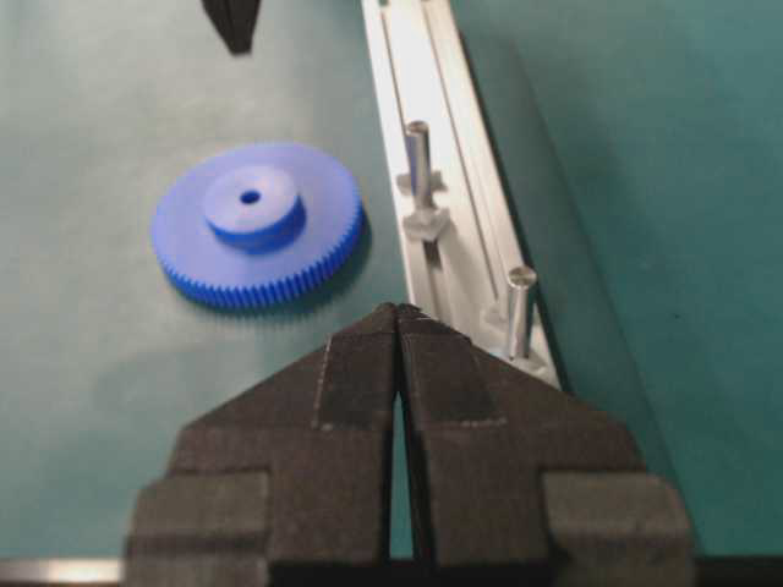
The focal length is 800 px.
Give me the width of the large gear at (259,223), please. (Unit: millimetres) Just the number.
121
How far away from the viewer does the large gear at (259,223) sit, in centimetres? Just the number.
44.6
